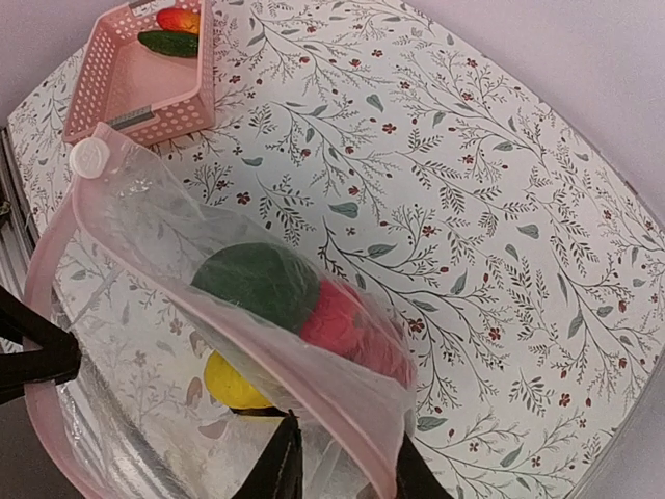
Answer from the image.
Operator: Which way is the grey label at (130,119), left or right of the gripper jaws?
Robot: Left
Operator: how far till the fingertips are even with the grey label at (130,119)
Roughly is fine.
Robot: 13 inches
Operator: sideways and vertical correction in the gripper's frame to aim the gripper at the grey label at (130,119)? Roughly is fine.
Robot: Left by 10 inches; up by 3 inches
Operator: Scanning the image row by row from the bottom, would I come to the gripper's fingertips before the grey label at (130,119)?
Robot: Yes
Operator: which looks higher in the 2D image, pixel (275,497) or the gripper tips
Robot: The gripper tips
